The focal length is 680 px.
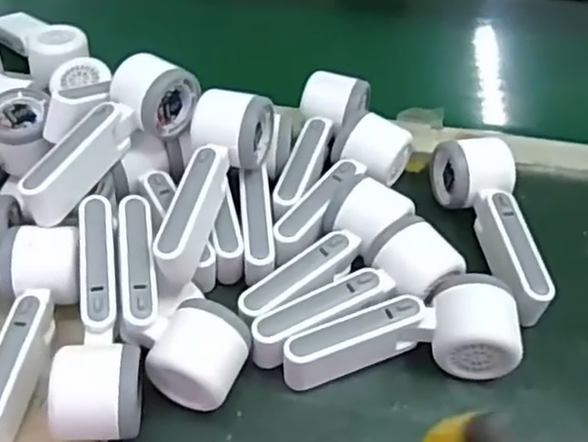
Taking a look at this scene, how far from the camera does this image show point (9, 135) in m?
0.527

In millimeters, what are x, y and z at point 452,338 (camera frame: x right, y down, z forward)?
(107, 80, 474)

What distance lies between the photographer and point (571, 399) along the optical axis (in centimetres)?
49.7

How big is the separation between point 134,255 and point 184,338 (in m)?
0.069

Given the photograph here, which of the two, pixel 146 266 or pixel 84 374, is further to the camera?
pixel 146 266

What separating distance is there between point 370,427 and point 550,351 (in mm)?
156

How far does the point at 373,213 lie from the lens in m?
0.532

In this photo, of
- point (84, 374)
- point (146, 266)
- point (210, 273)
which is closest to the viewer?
point (84, 374)

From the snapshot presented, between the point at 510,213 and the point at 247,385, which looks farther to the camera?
the point at 510,213

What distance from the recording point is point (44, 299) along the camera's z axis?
18.38 inches

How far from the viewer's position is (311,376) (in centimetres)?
47.8

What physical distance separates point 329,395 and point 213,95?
24.5 cm

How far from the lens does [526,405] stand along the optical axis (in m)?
0.486

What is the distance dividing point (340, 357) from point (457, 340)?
0.081m

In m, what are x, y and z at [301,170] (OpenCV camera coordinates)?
(0.006, -0.042, 0.570)

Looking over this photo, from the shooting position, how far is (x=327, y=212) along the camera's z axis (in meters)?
0.538

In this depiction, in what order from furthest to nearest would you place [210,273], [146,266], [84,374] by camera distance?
[210,273] → [146,266] → [84,374]

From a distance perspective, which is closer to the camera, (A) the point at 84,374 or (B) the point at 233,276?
(A) the point at 84,374

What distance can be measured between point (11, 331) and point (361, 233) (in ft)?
0.859

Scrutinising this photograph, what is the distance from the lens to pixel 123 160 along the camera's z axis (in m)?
0.555

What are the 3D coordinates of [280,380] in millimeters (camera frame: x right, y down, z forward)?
(-10, 112, 481)

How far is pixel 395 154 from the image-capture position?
58.4cm
